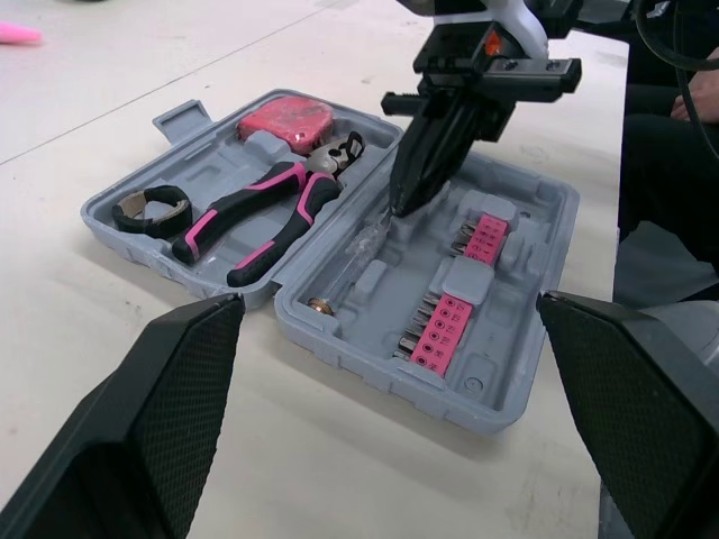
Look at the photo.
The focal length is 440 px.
> Does the camera see the surface at column 242, row 66 from a shorter distance than the pink bit strips at column 446, row 325?
no
> Okay, how far behind the surface at column 478, row 276 does the surface at column 608, row 215 sit? No need to be exact.
3 inches
> whether the surface at column 616, row 477 is farther from the viewer than the surface at column 265, row 475
no
> closer one? the surface at column 314, row 404 / the surface at column 265, row 518
the surface at column 265, row 518
> How long would a straight line from the surface at column 478, row 276 to the surface at column 265, row 475 be? No need to be exact.
5 inches
